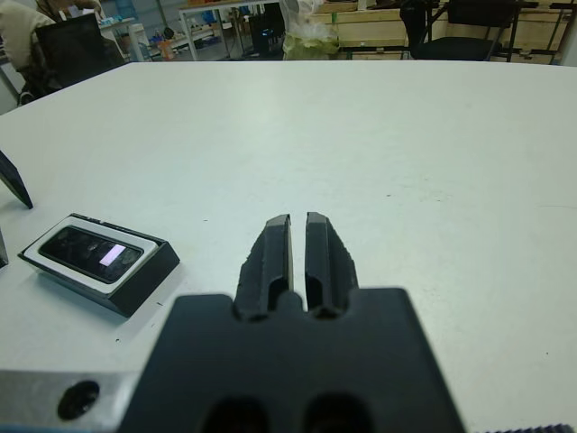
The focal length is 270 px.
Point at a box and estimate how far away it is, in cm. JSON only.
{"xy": [123, 295], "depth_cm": 15.9}
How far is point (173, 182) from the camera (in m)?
0.275
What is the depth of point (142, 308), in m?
0.170
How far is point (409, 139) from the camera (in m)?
0.290
